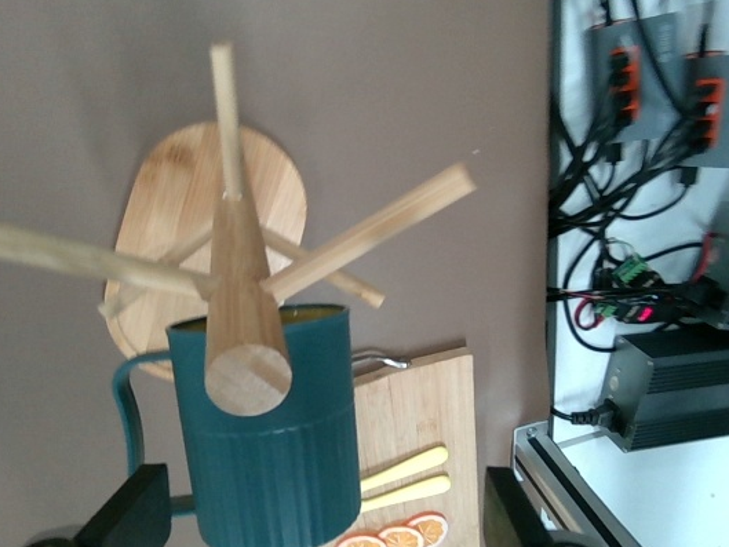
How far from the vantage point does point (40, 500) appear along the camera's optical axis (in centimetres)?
47.3

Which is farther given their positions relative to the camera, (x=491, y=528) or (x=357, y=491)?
(x=357, y=491)

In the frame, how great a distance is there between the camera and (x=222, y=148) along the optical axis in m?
0.268

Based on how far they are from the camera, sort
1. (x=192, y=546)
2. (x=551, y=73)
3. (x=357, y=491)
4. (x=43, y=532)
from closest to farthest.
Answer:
(x=357, y=491) → (x=551, y=73) → (x=43, y=532) → (x=192, y=546)

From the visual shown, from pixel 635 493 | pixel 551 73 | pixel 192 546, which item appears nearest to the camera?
pixel 551 73

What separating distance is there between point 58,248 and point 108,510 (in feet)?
0.257

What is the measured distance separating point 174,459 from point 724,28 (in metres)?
0.619

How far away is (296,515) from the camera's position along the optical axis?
20.2 cm

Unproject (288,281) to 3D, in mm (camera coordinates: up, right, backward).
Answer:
(-3, -25, -176)

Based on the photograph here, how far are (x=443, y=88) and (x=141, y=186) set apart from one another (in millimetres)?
241

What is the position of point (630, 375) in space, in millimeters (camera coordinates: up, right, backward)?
(-108, 282, -561)

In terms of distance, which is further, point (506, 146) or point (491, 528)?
point (506, 146)

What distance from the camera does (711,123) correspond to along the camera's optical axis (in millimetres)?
452

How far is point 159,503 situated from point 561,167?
0.436 meters

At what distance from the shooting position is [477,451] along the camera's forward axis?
575mm

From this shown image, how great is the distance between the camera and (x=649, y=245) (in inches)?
21.10

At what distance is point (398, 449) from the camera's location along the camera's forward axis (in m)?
0.530

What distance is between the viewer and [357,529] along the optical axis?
21.89 inches

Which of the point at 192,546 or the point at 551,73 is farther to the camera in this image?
the point at 192,546

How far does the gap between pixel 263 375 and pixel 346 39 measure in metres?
0.319

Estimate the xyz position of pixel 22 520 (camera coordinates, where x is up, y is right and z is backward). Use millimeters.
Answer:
(-227, -315, -476)

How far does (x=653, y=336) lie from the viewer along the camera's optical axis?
56.3 centimetres

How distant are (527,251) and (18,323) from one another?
43.5 cm
